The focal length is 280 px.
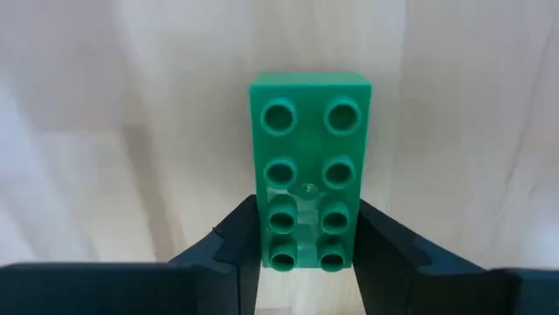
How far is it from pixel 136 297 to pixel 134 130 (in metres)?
0.090

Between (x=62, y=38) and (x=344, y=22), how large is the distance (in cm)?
9.9

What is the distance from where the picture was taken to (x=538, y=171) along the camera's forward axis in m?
0.110

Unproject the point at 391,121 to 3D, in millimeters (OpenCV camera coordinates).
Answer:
(41, -14, 105)

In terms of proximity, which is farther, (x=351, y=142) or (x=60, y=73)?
(x=60, y=73)

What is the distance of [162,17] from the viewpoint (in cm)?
9.5

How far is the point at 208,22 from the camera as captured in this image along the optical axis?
0.094 m

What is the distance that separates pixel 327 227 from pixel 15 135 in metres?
0.130

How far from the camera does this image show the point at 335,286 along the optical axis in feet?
0.454

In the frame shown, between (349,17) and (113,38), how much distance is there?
3.22 inches

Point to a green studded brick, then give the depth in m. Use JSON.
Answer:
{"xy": [308, 166], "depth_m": 0.080}

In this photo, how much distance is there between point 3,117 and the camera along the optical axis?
4.40 inches

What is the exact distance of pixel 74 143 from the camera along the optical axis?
0.377 ft

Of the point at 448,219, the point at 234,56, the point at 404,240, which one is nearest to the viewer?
the point at 404,240

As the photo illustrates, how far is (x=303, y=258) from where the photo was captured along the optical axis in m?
0.095

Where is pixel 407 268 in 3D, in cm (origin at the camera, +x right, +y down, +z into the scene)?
(2.7, 2.3, 6.1)

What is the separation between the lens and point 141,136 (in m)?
0.112

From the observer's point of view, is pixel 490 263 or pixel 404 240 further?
pixel 490 263
